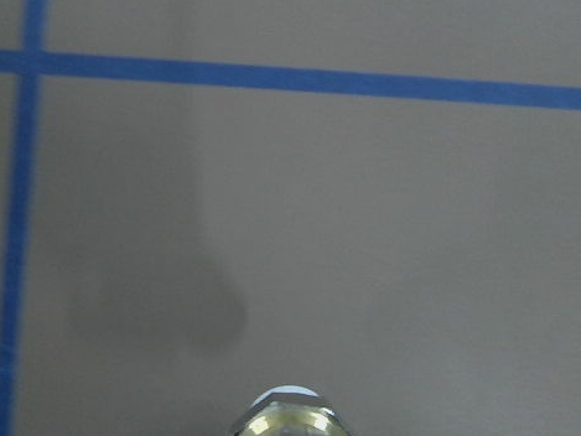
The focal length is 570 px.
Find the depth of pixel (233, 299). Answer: 25.8 cm
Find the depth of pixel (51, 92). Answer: 24.5 cm
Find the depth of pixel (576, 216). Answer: 27.2 cm
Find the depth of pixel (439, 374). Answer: 27.0 cm
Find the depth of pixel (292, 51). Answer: 25.4 cm
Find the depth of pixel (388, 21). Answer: 25.8 cm
